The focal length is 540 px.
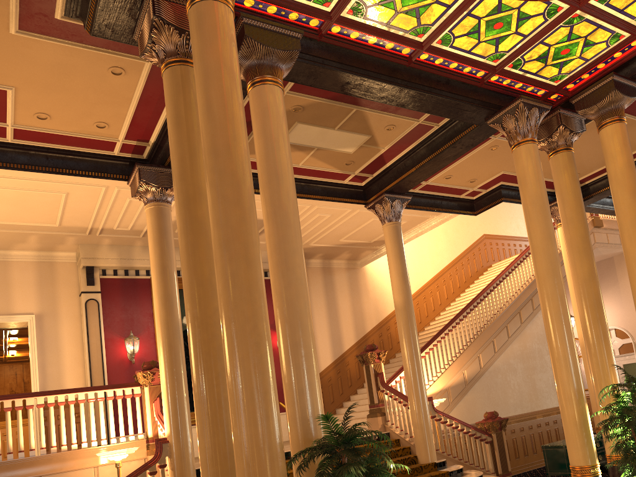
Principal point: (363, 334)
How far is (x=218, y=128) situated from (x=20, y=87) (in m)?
3.72

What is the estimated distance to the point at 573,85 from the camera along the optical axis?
7780 millimetres

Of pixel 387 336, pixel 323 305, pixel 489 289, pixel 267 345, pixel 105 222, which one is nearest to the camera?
pixel 267 345

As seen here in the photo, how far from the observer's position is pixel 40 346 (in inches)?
437

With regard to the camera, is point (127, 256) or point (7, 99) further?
point (127, 256)

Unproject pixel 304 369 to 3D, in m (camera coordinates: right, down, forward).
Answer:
(-0.51, 0.32, 4.91)

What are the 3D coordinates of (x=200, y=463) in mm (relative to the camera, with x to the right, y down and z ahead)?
(-1292, 1056, 4423)

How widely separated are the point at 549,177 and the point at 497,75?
4552 mm

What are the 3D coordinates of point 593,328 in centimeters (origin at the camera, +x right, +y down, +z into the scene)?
(329, -9, 762)

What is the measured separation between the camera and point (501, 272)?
13536mm

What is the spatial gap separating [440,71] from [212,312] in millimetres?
4537

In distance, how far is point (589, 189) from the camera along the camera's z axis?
1203 cm

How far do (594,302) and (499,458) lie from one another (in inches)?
160

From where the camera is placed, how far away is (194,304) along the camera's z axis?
453 centimetres

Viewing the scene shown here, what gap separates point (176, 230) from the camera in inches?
447

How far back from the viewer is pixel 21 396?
7.53 metres

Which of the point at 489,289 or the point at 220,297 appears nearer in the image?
the point at 220,297

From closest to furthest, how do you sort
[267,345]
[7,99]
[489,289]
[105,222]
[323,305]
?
1. [267,345]
2. [7,99]
3. [105,222]
4. [489,289]
5. [323,305]

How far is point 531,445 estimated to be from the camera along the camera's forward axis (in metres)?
13.0

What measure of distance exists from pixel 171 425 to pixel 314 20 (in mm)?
5220

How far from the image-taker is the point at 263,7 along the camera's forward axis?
17.8 feet

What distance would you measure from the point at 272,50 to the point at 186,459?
510 centimetres

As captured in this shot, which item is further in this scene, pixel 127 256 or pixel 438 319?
pixel 438 319
